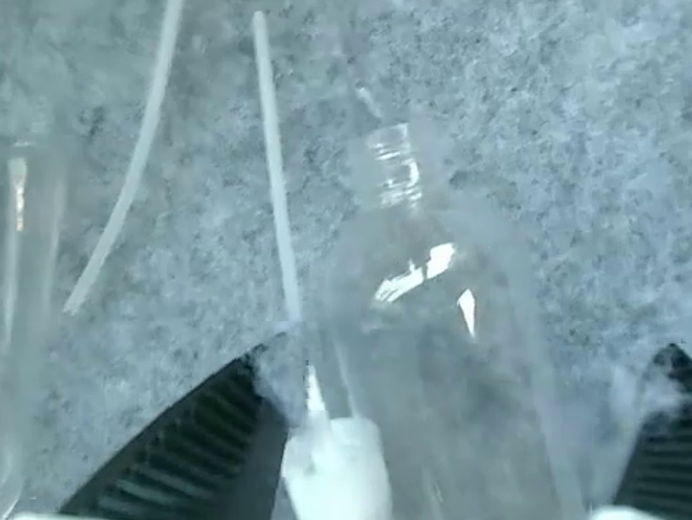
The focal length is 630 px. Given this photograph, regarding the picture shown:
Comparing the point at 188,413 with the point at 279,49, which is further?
the point at 279,49

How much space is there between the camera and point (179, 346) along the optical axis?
15.4 centimetres

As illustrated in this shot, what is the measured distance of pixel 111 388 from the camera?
0.16 metres

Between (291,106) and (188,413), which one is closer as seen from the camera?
(188,413)

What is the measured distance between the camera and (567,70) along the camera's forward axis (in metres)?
0.14

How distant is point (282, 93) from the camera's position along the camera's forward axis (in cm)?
14.3

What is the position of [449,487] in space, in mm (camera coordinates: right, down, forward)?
(25, 56, 157)

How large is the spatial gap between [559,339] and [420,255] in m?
0.04

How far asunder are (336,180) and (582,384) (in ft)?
0.25

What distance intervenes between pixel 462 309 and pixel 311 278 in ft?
0.12

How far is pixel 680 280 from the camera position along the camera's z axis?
145mm

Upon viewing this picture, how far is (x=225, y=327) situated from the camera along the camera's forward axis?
6.02 inches

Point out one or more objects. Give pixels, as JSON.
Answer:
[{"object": "uncapped clear bottle", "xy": [437, 323]}]

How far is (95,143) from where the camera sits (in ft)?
0.48

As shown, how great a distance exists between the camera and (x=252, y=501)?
9.9cm

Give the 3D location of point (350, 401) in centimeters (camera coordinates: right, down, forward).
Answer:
(0.1, 3.4, 15.1)
